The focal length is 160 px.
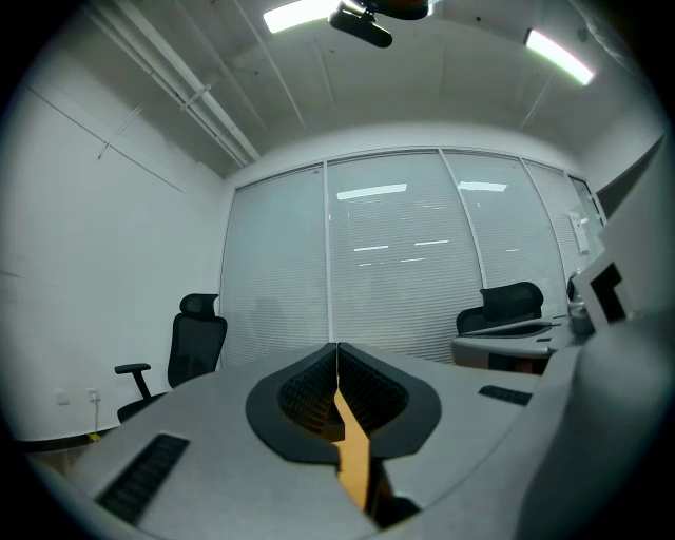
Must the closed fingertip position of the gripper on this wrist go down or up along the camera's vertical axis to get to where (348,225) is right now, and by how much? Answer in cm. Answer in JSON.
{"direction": "up", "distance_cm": 36.7}

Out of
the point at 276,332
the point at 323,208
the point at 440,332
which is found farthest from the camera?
the point at 323,208

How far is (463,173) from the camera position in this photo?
40.41 inches

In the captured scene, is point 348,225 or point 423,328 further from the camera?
point 348,225

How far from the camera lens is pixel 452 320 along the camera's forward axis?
85.4 cm

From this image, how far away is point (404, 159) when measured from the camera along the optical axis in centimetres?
116.4

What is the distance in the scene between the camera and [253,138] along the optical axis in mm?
1686

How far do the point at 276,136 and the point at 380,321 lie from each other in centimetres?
231.7

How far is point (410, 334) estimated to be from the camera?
0.898 meters

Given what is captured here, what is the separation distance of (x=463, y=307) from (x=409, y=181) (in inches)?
39.49

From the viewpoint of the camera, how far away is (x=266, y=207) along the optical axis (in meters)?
1.355

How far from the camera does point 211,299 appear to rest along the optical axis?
840mm

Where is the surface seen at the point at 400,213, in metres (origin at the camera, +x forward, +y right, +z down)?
(1.075, 0.452, -0.394)

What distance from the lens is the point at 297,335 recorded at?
3.443 feet

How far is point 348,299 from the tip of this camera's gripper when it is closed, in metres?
0.933

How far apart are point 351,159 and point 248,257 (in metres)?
1.267

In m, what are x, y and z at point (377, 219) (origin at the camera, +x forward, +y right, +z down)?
(1.100, 0.283, -0.346)

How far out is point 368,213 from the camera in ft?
3.688

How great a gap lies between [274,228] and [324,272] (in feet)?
1.970

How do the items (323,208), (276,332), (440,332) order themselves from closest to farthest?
(440,332) → (276,332) → (323,208)

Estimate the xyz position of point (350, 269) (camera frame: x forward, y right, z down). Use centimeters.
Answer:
(106.6, 8.7, 1.0)

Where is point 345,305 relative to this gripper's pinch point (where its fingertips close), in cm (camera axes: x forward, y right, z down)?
(91.4, 4.2, 19.2)

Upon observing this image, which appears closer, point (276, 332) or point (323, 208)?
point (276, 332)

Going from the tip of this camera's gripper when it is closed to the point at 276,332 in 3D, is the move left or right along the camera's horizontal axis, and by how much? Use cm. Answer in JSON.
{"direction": "left", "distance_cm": 45.8}

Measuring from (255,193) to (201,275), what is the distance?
0.955 m

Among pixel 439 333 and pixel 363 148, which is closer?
pixel 439 333

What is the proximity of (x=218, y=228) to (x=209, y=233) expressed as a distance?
11.5 centimetres
